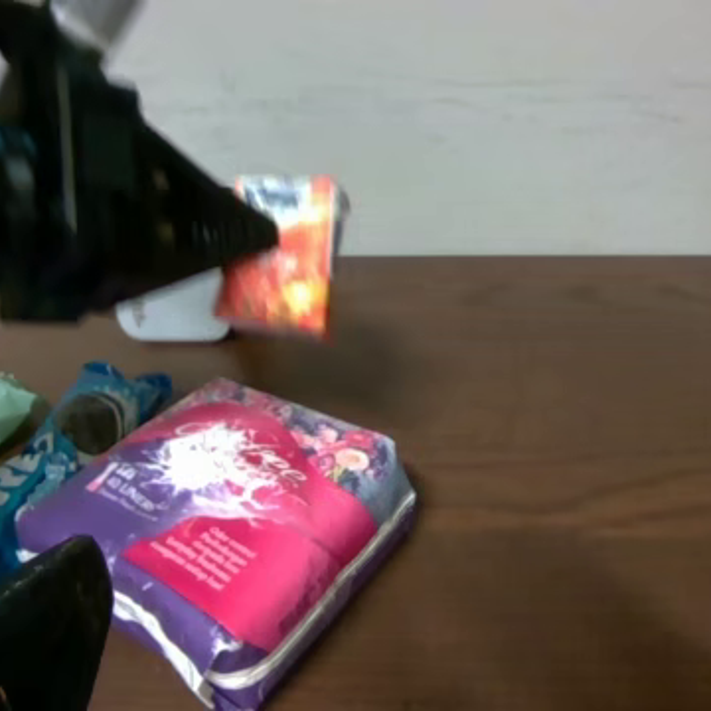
Operator: If I nudge the purple package horizontally to increase its separation from the gripper, does it move left or right?
Robot: Left
Operator: If I rotate the picture 90 degrees clockwise, is the gripper above or below the purple package?
Robot: Below
